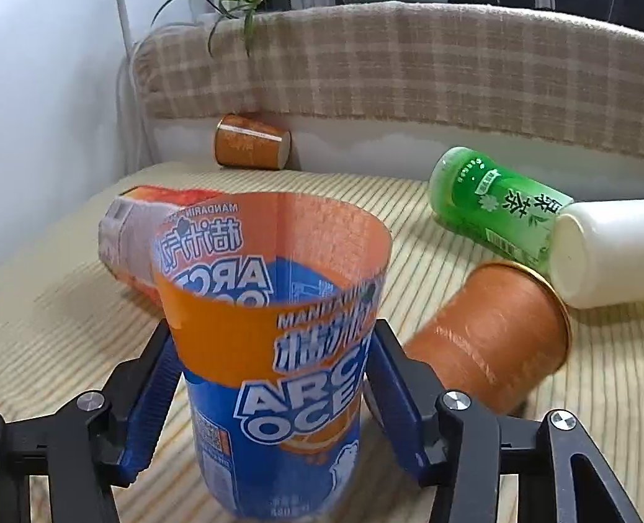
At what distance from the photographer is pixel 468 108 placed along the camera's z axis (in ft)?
1.17

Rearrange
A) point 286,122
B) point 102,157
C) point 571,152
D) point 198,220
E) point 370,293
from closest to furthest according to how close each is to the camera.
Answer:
point 370,293 < point 198,220 < point 571,152 < point 286,122 < point 102,157

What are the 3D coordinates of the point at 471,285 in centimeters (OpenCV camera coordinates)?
(7.1, 1.2, 17.1)

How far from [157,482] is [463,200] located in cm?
27.9

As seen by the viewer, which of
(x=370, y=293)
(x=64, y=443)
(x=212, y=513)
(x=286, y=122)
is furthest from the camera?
(x=286, y=122)

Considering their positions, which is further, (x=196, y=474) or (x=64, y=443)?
(x=196, y=474)

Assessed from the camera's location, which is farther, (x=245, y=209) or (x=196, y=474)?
(x=196, y=474)

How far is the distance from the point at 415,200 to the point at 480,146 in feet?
0.33

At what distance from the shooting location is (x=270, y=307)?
72 mm

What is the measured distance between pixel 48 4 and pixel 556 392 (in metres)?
0.67

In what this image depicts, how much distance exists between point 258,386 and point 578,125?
399 mm

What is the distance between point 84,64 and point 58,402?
0.48 meters

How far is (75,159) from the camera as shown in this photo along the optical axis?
451 mm

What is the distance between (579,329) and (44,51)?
64.3cm

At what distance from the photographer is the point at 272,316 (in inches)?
2.88

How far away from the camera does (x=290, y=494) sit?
0.364 ft

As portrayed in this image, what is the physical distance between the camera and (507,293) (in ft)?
0.51

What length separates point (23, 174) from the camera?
1.243 ft

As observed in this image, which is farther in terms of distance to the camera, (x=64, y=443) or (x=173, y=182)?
(x=173, y=182)

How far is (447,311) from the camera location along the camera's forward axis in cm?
16.3

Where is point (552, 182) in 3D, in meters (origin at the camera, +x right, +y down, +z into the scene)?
(0.258, -0.080, 0.361)

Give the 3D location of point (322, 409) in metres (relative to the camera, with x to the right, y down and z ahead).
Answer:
(0.001, 0.037, 0.091)

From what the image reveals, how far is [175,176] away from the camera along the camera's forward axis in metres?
0.47
